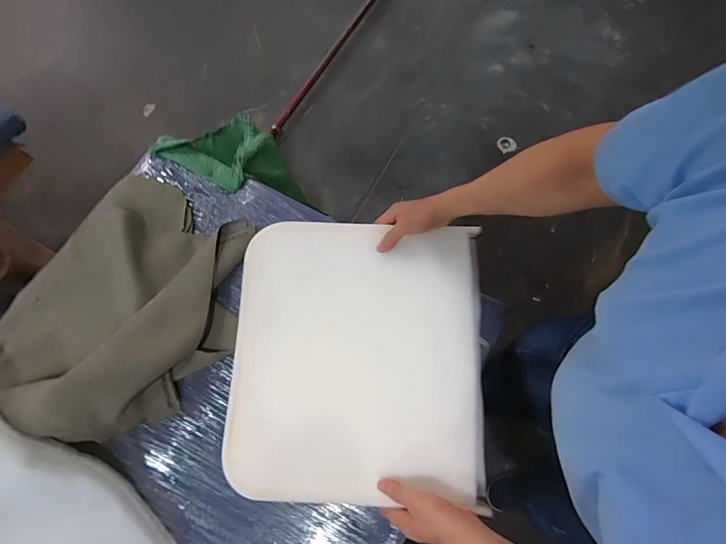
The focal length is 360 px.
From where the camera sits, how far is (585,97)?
1571 millimetres

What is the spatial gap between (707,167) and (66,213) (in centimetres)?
195.4

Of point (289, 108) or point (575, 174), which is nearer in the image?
point (575, 174)

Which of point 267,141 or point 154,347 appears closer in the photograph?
point 154,347

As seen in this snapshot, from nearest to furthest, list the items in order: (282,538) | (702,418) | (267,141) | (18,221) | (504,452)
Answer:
(702,418) → (282,538) → (267,141) → (504,452) → (18,221)

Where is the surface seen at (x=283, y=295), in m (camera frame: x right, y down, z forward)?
(-0.142, 0.042, 0.651)

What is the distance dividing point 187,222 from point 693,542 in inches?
33.93

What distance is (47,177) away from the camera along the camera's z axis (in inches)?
57.04

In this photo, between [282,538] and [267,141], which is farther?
[267,141]

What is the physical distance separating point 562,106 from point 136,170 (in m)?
1.659

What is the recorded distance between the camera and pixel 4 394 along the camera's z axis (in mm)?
609

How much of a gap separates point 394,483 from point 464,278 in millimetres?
351

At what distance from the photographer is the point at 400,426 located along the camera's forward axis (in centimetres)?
64.0

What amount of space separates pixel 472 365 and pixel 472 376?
20 mm

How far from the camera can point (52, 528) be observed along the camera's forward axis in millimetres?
565

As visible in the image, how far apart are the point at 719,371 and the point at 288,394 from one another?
21.99 inches

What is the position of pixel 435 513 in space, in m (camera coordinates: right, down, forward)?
(0.098, 0.325, 0.489)

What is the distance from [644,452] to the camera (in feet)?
0.783

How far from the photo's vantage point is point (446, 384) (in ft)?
2.179

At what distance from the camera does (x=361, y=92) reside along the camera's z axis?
178.9 cm

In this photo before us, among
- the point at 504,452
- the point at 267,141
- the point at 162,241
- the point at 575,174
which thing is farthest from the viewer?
the point at 504,452

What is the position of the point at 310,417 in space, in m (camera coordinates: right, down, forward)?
(-0.090, 0.248, 0.619)

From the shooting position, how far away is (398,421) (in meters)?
0.643
